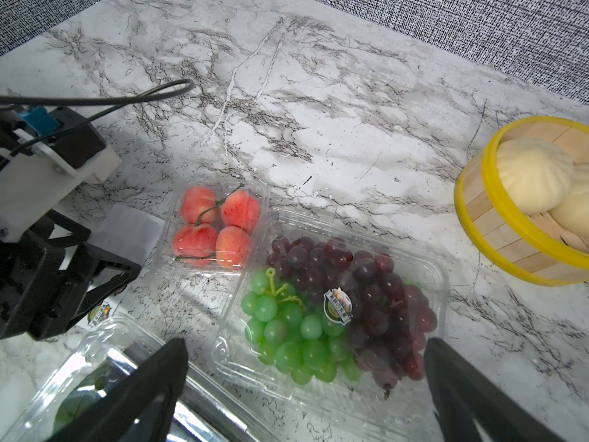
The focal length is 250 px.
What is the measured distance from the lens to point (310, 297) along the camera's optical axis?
205 mm

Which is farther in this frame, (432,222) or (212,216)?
(432,222)

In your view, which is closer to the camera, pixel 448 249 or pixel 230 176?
pixel 448 249

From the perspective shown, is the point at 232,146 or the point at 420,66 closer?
the point at 232,146

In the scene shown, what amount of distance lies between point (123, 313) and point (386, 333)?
25.6 centimetres

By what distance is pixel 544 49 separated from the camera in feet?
1.152

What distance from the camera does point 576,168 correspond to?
0.240 metres

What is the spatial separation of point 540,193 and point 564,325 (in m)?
0.132

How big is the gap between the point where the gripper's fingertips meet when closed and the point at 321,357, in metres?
0.105

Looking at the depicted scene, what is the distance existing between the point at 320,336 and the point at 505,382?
189mm

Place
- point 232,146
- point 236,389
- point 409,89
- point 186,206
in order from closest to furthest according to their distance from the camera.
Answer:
point 236,389
point 186,206
point 232,146
point 409,89

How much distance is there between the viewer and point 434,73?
40.0 cm

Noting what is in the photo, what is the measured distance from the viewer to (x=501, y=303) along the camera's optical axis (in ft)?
0.831

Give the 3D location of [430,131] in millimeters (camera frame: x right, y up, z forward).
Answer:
(201, 124, 351)

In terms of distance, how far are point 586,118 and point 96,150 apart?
620 millimetres

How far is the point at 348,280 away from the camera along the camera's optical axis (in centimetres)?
20.1

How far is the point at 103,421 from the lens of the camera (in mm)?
63

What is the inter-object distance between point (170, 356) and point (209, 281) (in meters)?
0.193

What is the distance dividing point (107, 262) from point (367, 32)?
20.70 inches

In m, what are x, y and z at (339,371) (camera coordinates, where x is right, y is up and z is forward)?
(0.037, -0.112, 0.199)

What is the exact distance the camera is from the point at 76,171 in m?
0.208

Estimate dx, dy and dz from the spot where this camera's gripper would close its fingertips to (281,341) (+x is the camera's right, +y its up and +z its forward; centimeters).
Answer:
(-1.6, -3.8, 9.8)

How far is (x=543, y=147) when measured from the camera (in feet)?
0.746

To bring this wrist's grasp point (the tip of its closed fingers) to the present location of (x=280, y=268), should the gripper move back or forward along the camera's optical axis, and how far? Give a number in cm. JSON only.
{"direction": "forward", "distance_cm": 12.1}

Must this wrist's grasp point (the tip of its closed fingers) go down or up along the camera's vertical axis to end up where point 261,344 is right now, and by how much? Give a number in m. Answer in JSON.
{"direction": "down", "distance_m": 0.041}

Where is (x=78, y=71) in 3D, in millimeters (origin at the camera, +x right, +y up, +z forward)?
(-364, 237, 431)

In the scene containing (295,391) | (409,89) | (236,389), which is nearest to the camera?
(295,391)
